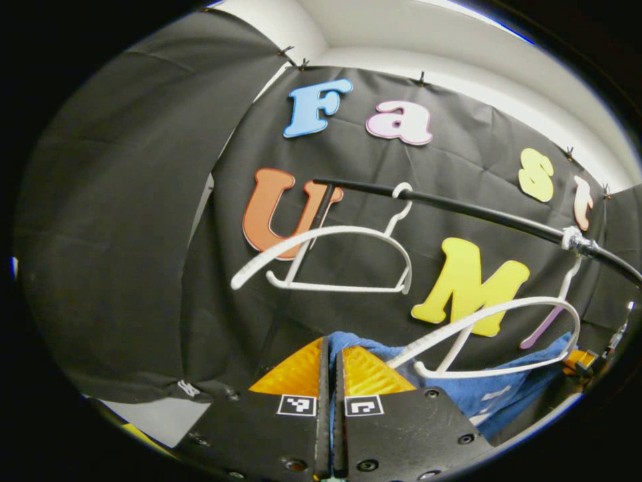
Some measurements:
Query: Of the black rail at 482,214 and the point at 204,221, which sits deeper in the scene?
Result: The point at 204,221
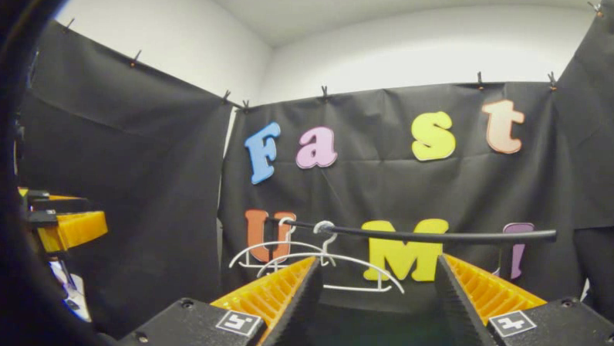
Query: Of the point at 442,42 and the point at 507,101, which sits deeper in the scene?
Result: The point at 442,42
